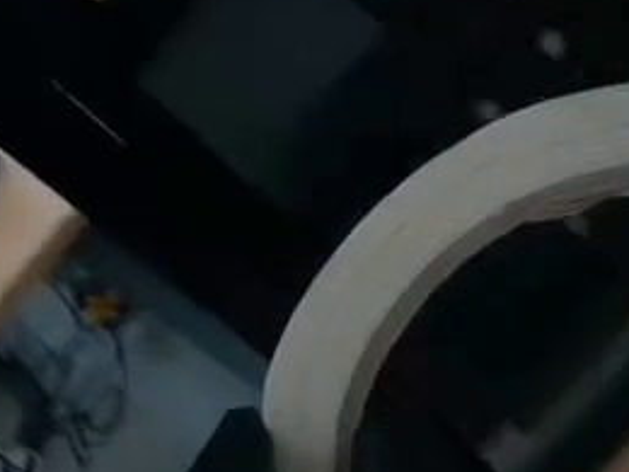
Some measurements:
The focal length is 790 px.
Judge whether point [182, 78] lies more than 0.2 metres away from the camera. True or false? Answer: true
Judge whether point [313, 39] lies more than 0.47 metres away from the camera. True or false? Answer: false
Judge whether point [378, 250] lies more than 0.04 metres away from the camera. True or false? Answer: true
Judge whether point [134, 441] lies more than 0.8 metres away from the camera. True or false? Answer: true
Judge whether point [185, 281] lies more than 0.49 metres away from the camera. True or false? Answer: false
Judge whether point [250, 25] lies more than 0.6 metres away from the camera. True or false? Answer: false
